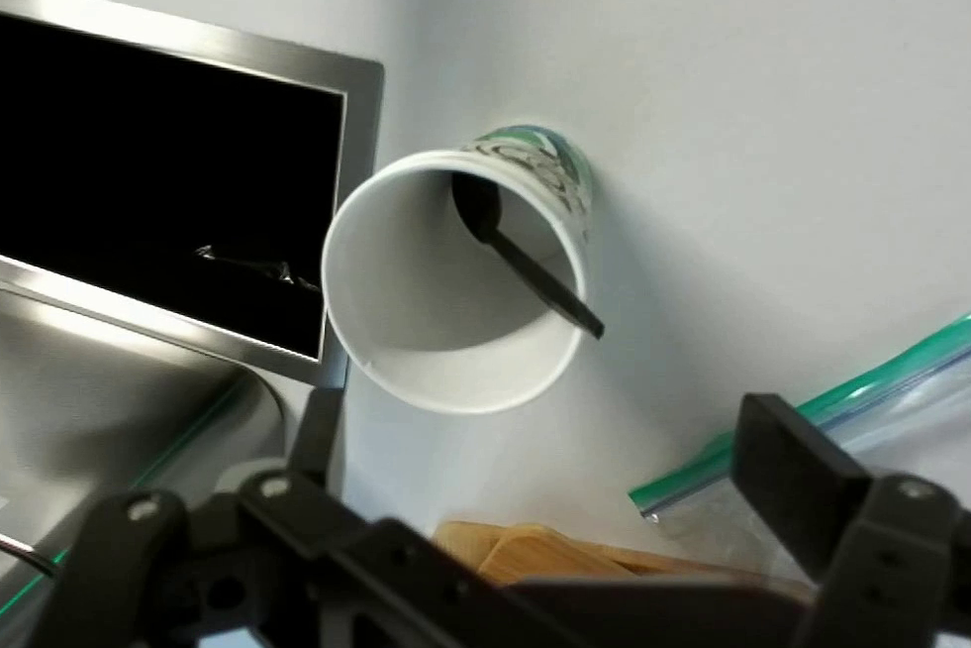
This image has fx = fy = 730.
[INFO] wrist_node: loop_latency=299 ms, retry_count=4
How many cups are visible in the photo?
One cup
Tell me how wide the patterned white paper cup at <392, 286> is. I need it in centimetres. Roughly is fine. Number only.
9
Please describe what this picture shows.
The picture shows a white paper cup with a dark spoon inside it on a light surface, surrounded by a metal-framed black panel, a clear plastic bag with a green zip edge, a wooden item and the dark jaws of a gripper.
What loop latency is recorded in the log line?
The recorded loop latency is 299 ms.
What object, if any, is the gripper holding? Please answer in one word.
Nothing
